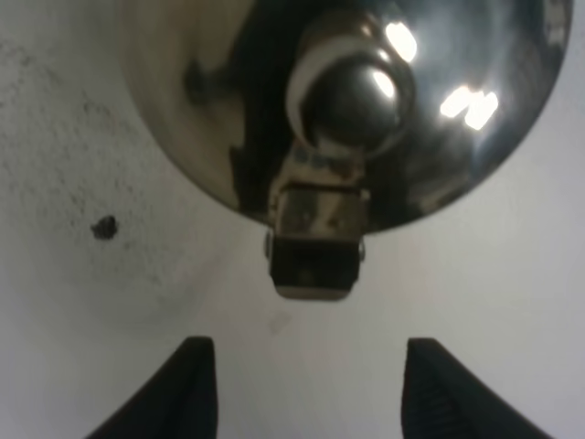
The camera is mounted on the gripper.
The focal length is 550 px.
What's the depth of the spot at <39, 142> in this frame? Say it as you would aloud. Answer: eight inches
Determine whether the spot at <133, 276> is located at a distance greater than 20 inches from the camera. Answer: nope
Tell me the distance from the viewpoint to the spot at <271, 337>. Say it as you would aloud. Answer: nine inches
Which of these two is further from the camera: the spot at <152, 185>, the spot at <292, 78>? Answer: the spot at <152, 185>
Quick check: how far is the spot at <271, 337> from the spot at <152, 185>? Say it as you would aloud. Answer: three inches
